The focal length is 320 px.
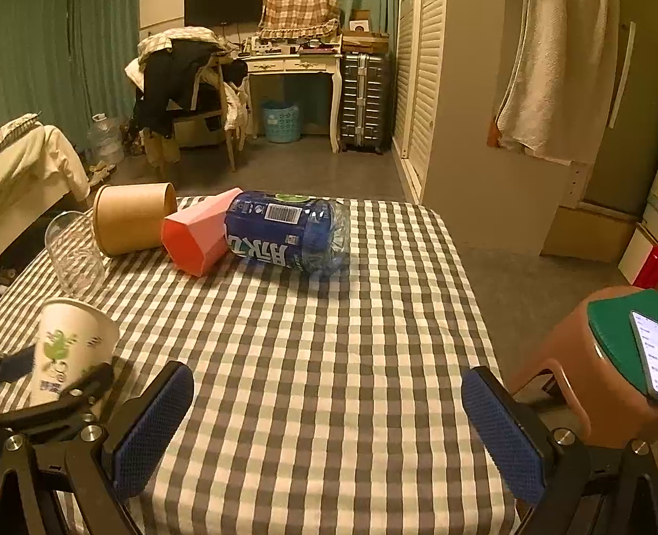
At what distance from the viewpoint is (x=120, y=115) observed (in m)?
2.50

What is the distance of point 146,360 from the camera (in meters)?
0.22

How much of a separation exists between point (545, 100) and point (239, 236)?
1066 millimetres

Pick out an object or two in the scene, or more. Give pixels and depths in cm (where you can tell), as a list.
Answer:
- stool (612, 366)
- cup (68, 345): 15.4 cm

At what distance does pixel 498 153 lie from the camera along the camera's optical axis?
979mm

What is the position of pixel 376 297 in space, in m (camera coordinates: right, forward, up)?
(0.042, 0.282, -0.027)

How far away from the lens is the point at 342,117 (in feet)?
6.65

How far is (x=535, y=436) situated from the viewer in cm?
6.2

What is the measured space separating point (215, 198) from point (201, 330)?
14.4 centimetres

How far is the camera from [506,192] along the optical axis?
41.94 inches

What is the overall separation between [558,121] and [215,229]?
1.14 meters

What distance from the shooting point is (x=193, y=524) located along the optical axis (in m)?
0.13

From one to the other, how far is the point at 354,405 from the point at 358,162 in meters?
1.98

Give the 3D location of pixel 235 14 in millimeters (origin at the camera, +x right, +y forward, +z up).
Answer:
(-728, 1861, 1967)

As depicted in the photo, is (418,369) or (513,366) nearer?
(418,369)

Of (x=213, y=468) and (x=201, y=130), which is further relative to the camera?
(x=201, y=130)

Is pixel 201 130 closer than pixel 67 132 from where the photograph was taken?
Yes

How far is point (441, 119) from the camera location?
3.091 feet
